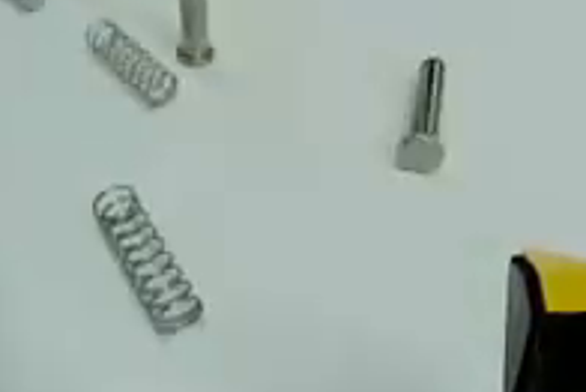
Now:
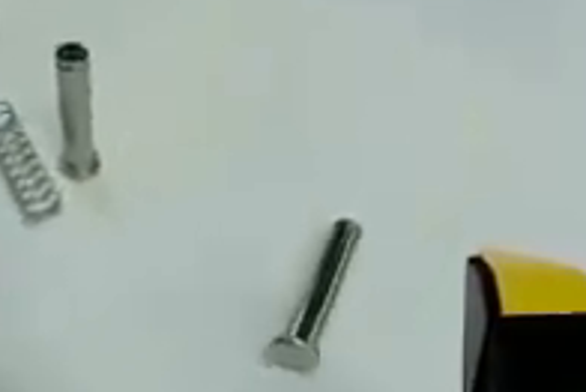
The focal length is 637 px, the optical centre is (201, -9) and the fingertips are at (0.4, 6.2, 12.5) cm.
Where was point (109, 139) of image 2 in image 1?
[209, 38]
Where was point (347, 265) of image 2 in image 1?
[442, 86]
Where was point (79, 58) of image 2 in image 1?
out of view
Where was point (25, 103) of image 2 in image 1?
[129, 21]
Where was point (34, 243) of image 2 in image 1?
[164, 119]
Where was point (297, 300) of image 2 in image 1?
[407, 120]
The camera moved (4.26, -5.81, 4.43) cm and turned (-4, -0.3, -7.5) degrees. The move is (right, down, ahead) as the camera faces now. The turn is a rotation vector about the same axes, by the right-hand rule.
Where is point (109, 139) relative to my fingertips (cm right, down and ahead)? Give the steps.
Same point in image 1: (209, 38)
Lens distortion: small
Without the rotation = (209, 38) rotated by (4, 0.3, 7.5) degrees = (209, -6)
Disparity in y = -6 - 139 = -145 px
Pixels from centre = -6 - (-9) = 3 px
Depth = (focal length × move down - pixels from centre × move ahead) / disparity = (637 × (-5.81) - 3 × 4.43) / (-145) = (-3700.97 - 13.29) / (-145) = -3714.26 / (-145) = 25.6 cm
Right of the camera ≈ -3.8 cm
Down from the camera ≈ 6.1 cm
From the fingertips = (right, down, depth) - fingertips = (-3.8, 6.1, 25.6) - (0.4, 6.2, 12.5) = (-4.2, -0.1, 13.1) cm
Is that point where the fingertips would close? no
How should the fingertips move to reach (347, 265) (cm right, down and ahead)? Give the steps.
Same point in image 1: (442, 86)
Lens distortion: large, but it mostly cancels out here
Without the rotation = (442, 86) rotated by (4, 0.3, 7.5) degrees = (432, 72)
Disparity in y = 72 - 265 = -193 px
Pixels from centre = 72 - (-9) = 81 px
Depth = (focal length × move down - pixels from centre × move ahead) / disparity = (637 × (-5.81) - 81 × 4.43) / (-193) = (-3700.97 - 358.83) / (-193) = -4059.8 / (-193) = 21.0 cm
Right of the camera ≈ 5.3 cm
Down from the camera ≈ 9.8 cm
From the fingertips = (right, down, depth) - fingertips = (5.3, 9.8, 21.0) - (0.4, 6.2, 12.5) = (4.9, 3.6, 8.5) cm
Is that point where the fingertips would close? no
